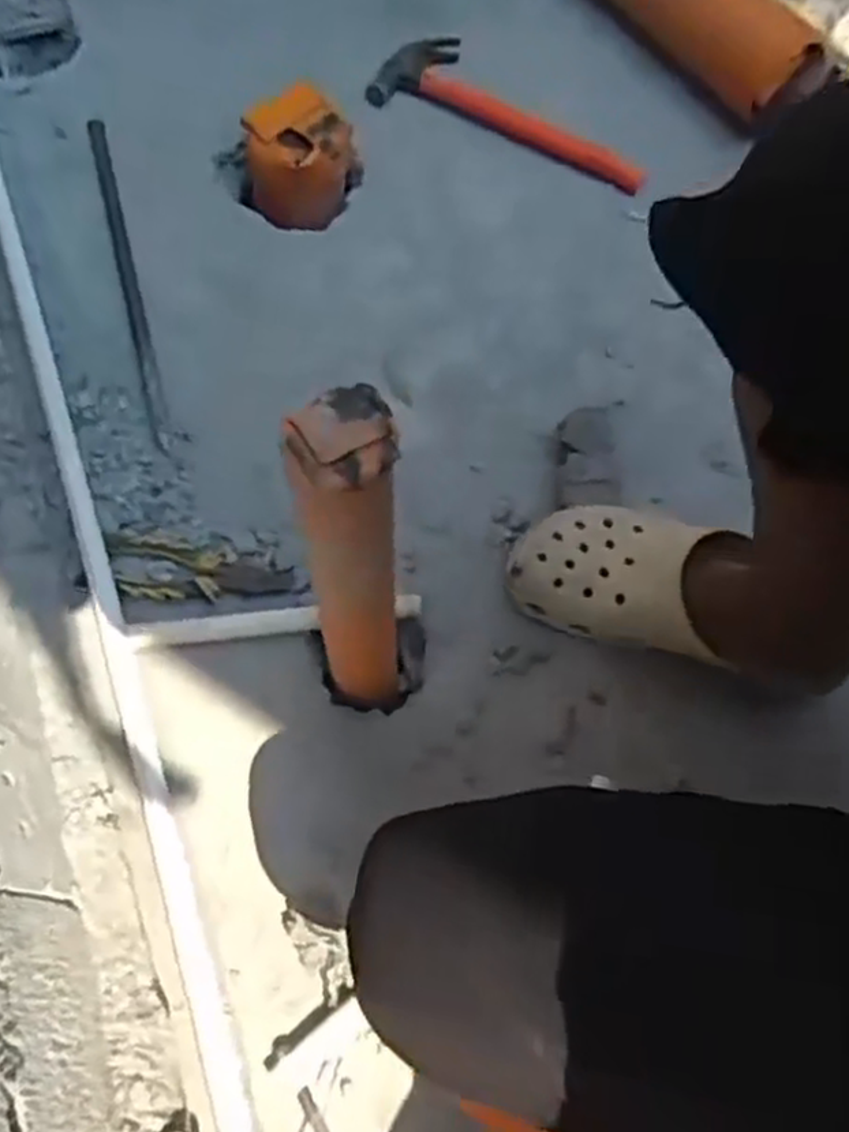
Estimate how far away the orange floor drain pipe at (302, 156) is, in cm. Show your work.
Opposite edges: (302, 82), (302, 232)
Physical span ≈ 15.9 cm
Span in the image = 232 - 82 = 150 px
Focal length ≈ 940 px
Distance = focal length × physical span / span in the image = 940 × 15.9 / 150 = 99.6 cm
